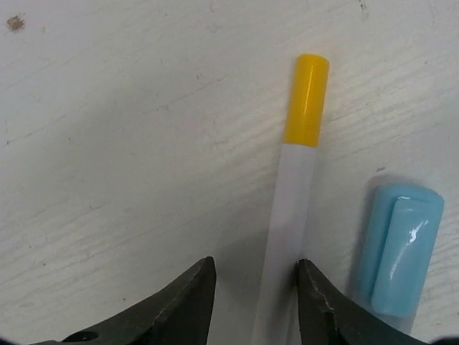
longest extent of the yellow cap at pixel <305, 109>: 30 mm
direct distance the yellow highlighter at pixel <301, 138>–the yellow cap at pixel <305, 109>: 10 mm
the yellow cap at pixel <305, 109> physical width: 12 mm
the yellow highlighter camera depth: 136 mm
the blue-capped marker distance from viewpoint: 129 mm
